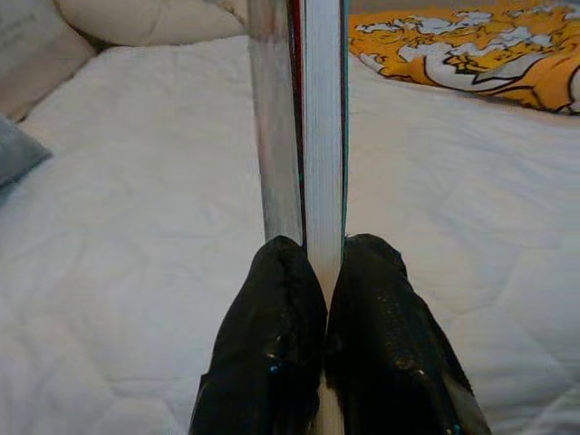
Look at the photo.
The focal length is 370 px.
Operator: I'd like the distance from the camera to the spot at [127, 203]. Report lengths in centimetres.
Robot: About 46.1 cm from the camera.
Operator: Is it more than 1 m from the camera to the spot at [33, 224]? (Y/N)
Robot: N
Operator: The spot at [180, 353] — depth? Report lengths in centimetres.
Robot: 31.0 cm, roughly.
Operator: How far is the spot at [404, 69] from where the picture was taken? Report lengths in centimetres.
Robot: That's 76.6 cm.
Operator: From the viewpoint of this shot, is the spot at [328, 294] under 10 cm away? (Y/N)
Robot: Y
